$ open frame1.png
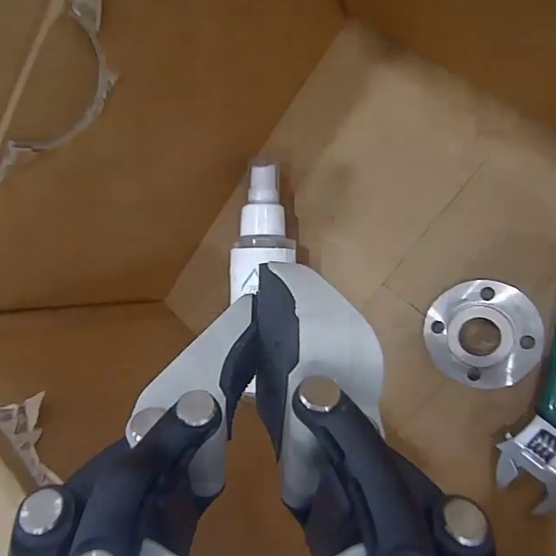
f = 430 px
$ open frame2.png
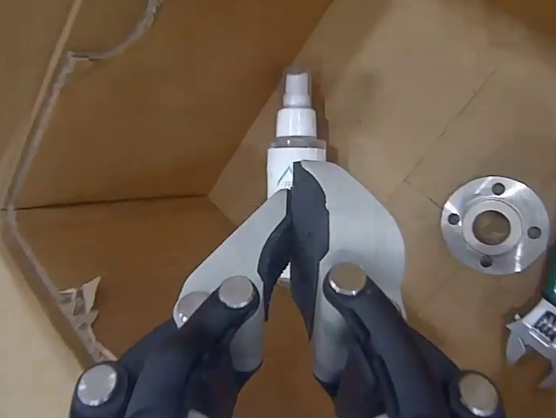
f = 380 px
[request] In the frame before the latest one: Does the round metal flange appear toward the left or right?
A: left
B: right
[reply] B
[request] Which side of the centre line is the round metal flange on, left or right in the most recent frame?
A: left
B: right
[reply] B
